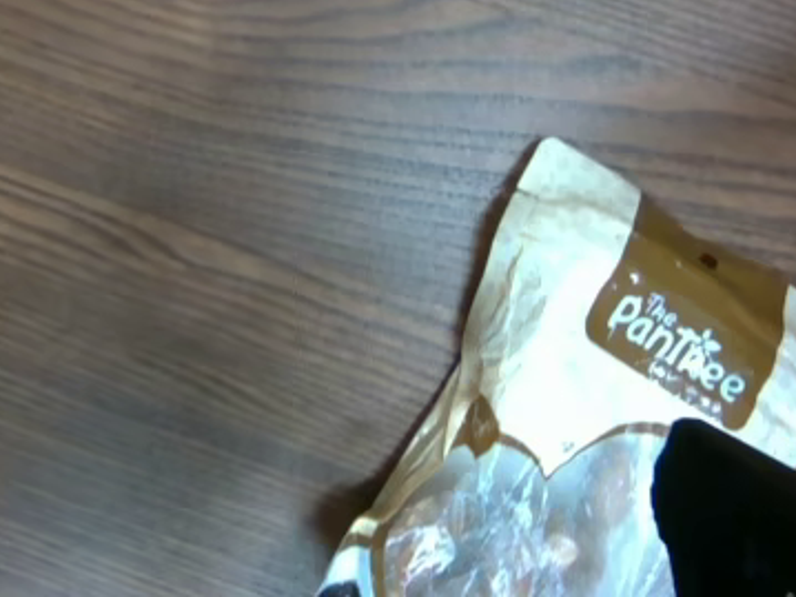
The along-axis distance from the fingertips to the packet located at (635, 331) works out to 5.5 inches.
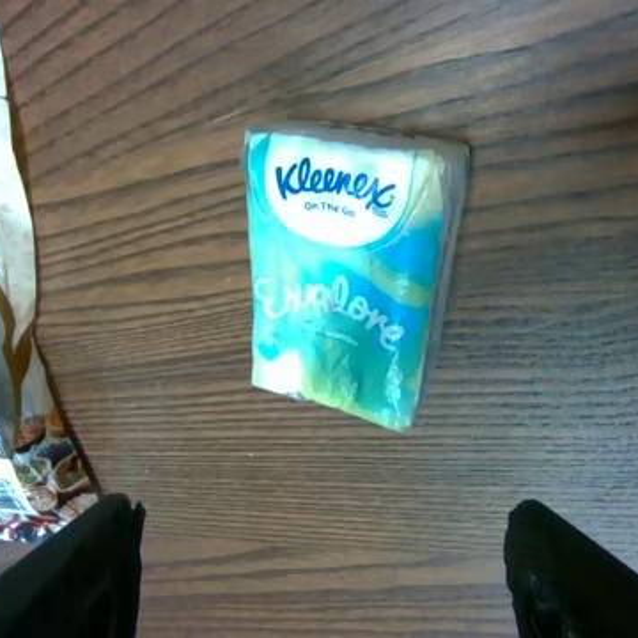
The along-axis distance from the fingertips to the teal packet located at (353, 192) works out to 2.3 inches.
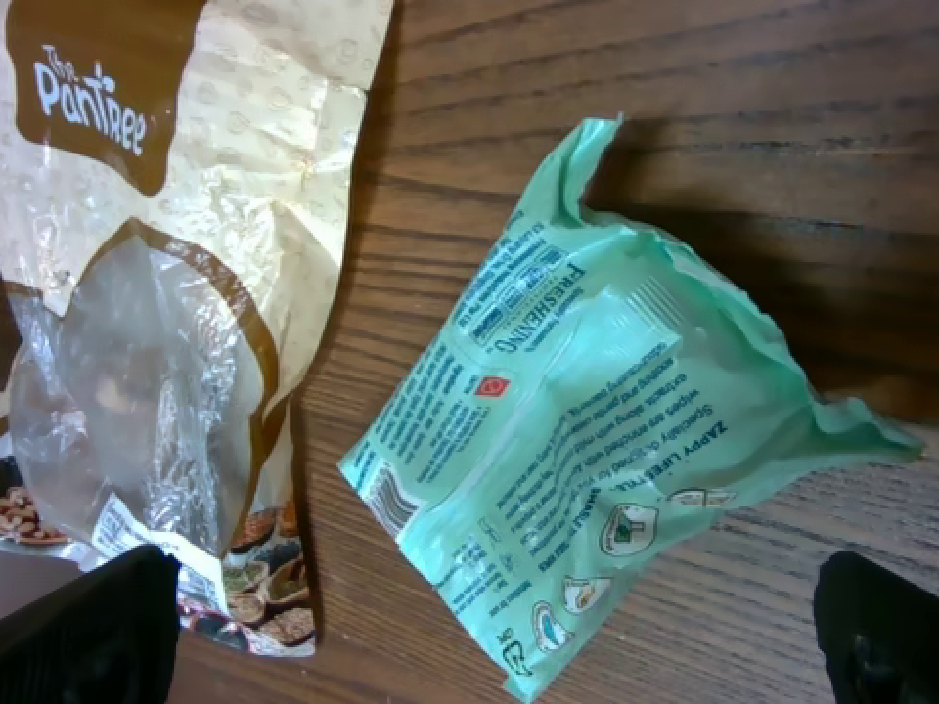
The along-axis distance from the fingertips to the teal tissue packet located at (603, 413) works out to 0.7 inches.
